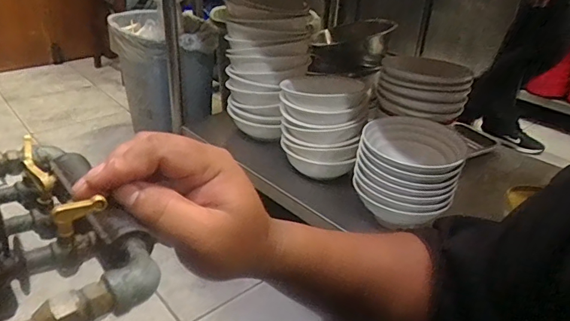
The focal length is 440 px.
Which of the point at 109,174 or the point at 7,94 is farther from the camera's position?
the point at 7,94

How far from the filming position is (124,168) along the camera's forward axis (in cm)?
24.2

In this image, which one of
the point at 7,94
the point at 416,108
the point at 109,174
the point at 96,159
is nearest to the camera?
the point at 109,174

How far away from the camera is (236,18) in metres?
1.22

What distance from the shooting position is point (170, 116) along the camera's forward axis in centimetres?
146.0

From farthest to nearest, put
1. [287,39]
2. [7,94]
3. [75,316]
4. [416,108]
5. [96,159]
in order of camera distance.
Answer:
[7,94] → [96,159] → [287,39] → [416,108] → [75,316]

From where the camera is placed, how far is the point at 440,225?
0.44m

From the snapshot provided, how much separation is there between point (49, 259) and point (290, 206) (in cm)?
92.5

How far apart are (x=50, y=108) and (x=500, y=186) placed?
1875 millimetres

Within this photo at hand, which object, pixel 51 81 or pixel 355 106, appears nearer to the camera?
pixel 355 106

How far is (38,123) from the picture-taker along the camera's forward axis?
1.90 meters

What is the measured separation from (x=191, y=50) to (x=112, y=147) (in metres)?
0.62

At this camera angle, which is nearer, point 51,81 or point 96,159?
point 96,159

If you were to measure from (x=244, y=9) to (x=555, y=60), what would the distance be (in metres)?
1.27

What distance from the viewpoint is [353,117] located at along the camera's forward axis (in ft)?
3.49

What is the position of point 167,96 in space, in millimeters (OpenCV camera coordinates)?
(-383, -208, 1432)

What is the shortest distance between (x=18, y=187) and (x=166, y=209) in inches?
3.95

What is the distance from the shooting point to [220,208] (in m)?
0.26

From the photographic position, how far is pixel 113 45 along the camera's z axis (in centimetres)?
156.4

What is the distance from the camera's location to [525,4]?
4.444 ft

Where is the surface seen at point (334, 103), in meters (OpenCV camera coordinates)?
(0.116, -0.133, 1.034)

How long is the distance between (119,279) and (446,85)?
93.4 centimetres

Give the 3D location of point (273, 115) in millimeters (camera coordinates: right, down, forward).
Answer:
(-33, -128, 1257)
